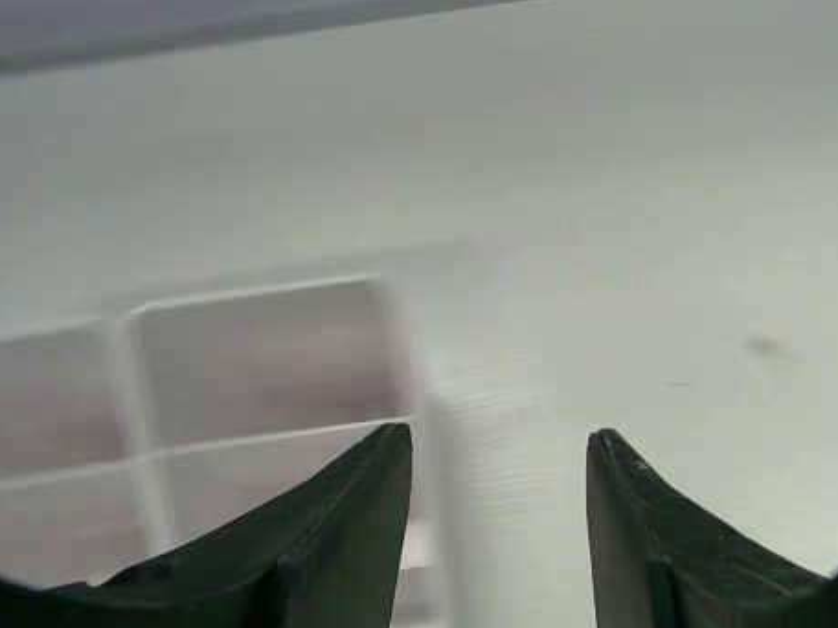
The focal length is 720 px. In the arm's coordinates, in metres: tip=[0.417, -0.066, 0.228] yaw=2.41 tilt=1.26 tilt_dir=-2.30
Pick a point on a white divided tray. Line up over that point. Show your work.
White divided tray: pixel (236, 417)
Spot straight below the gripper: (506, 558)
Offset right in the picture ≈ -0.113 m
Offset up in the picture ≈ 0.049 m
Picture right, in the arm's axes = (cos(yaw), sin(yaw)) = (cos(2.41), sin(2.41)) = (-0.744, 0.668)
Picture up, in the arm's axes = (-sin(yaw), cos(yaw)) = (-0.668, -0.744)
Move = offset right * picture right + offset up * picture up = -0.113 * (-0.744, 0.668) + 0.049 * (-0.668, -0.744) = (0.051, -0.112) m
Goal = tip + move = (0.417, -0.066) + (0.051, -0.112) = (0.468, -0.178) m
Length of the move = sqrt(0.051^2 + (-0.112)^2) = 0.123 m
Lined up to begin with (within 0.02 m)? 0.123 >= 0.02, so no
